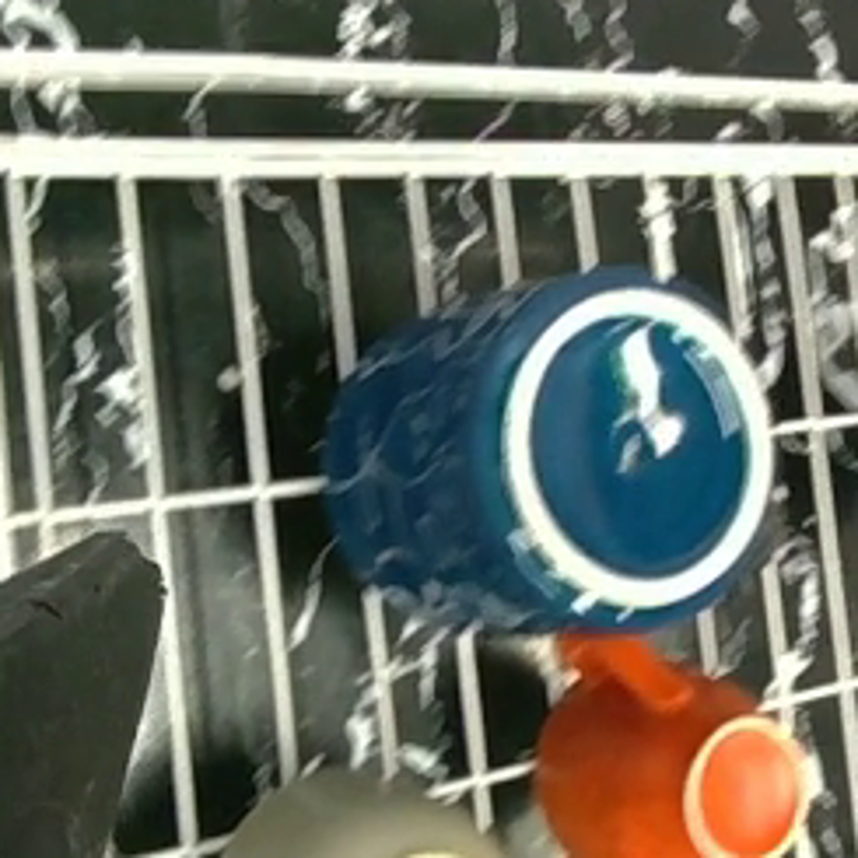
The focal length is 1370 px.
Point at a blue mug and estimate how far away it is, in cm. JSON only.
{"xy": [544, 439], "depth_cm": 29.3}
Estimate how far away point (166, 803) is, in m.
0.368
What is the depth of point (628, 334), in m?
0.306
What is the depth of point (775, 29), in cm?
51.4
